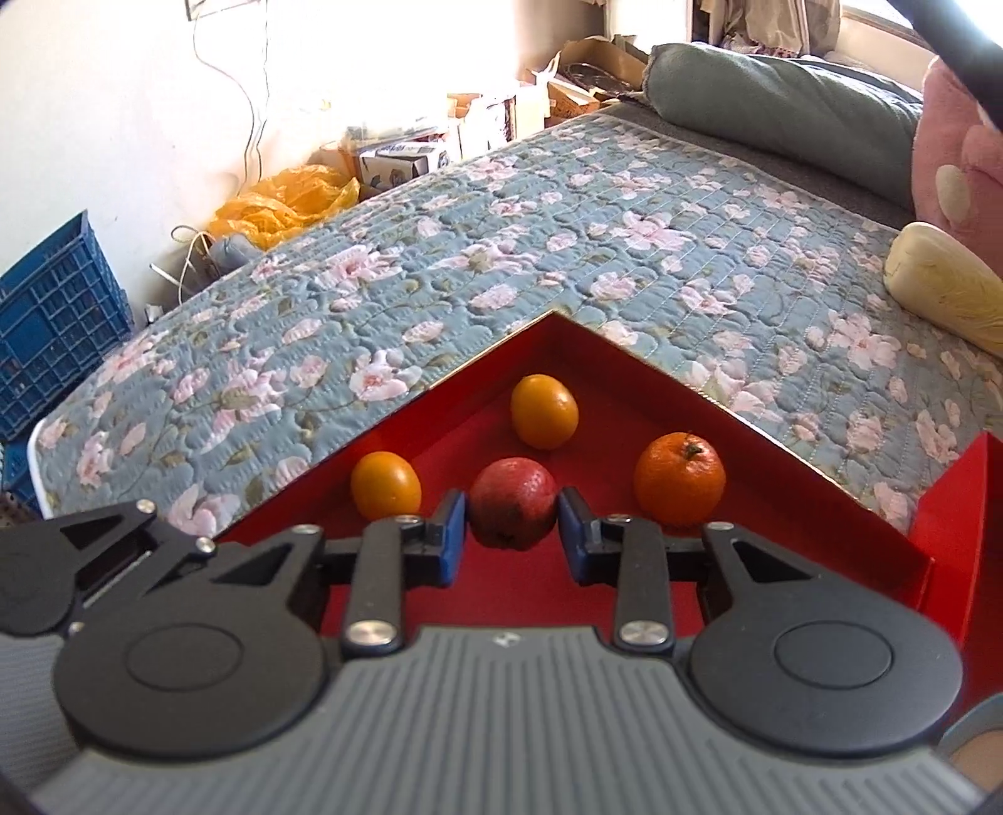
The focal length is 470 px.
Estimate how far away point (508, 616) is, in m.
0.174
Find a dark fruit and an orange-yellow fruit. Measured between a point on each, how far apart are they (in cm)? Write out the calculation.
Dark fruit: pixel (513, 496), depth ≈ 12.4 cm
Orange-yellow fruit: pixel (545, 409), depth ≈ 21.9 cm
Difference in the image plane ≈ 2.5 cm
Depth difference = 21.9 - 12.4 = 9.5 cm
Straight-line distance = √(difference in the image plane² + depth difference²) = √(2.5² + 9.5²) = 9.8 cm
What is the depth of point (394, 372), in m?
0.274
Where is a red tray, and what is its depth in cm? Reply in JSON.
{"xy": [457, 425], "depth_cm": 24.1}
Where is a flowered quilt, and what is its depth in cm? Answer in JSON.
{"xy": [726, 276], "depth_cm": 33.4}
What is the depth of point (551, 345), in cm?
26.5
